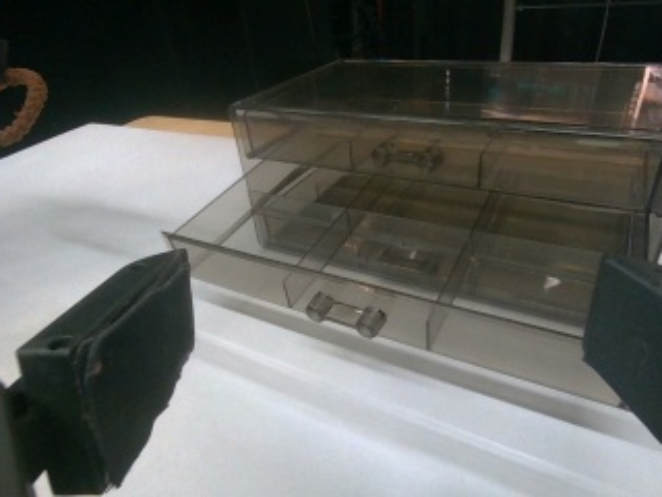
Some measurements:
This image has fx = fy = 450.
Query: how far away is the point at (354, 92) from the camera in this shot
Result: 35.3 cm
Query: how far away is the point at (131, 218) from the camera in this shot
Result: 39.2 cm
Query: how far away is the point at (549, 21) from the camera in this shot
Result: 164.0 cm
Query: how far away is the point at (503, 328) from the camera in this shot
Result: 16.8 cm
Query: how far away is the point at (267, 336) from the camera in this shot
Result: 25.3 cm
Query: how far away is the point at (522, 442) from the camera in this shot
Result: 18.4 cm
